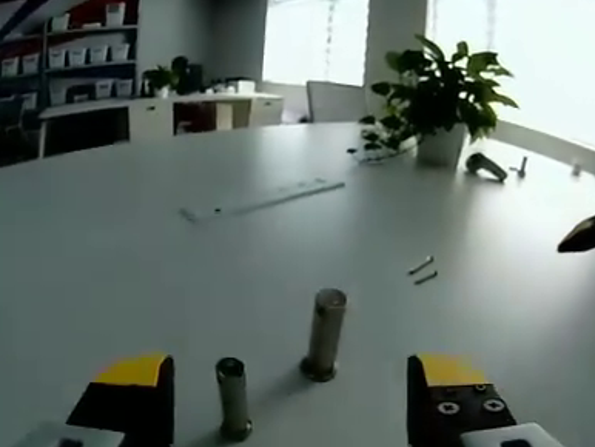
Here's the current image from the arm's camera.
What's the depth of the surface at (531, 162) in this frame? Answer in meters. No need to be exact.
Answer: 1.16 meters
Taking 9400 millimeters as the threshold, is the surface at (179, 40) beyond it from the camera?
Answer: no
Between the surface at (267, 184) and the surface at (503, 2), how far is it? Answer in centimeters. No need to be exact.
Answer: 256 centimeters
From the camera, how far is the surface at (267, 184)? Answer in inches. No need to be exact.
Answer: 22 inches
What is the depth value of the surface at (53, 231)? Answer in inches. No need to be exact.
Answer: 13 inches
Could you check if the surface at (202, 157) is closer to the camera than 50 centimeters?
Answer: no
